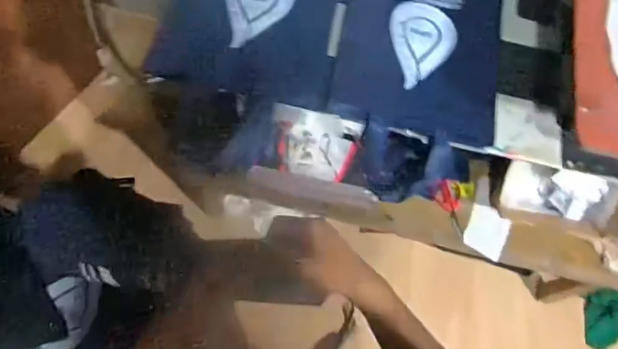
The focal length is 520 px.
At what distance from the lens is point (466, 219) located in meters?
1.370

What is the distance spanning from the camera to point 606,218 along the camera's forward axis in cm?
133.9

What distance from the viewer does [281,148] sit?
135.2 cm

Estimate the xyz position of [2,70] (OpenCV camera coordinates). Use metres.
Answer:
(-0.793, -0.271, 1.343)

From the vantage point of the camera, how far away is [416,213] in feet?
4.832

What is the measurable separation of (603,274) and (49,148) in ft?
5.558

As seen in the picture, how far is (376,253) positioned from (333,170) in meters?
0.475

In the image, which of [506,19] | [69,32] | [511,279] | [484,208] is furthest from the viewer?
[511,279]

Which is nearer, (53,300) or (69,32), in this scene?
(53,300)

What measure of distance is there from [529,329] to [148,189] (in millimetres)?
1405

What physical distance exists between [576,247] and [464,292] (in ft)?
1.291

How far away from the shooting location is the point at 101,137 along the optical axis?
1844 millimetres

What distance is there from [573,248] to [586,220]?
8.8cm

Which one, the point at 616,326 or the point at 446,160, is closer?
the point at 446,160

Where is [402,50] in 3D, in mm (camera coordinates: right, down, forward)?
(180, -241, 992)

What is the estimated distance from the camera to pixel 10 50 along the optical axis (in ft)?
4.455

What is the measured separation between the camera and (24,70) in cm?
141.2

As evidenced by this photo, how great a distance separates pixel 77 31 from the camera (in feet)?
5.078

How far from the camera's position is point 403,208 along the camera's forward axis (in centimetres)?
148.6

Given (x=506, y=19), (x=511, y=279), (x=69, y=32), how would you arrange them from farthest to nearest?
(x=511, y=279) > (x=69, y=32) > (x=506, y=19)

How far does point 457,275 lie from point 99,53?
1.375m

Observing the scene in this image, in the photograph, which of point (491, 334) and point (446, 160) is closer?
point (446, 160)

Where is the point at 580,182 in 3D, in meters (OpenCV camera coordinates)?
(0.696, 0.018, 1.332)
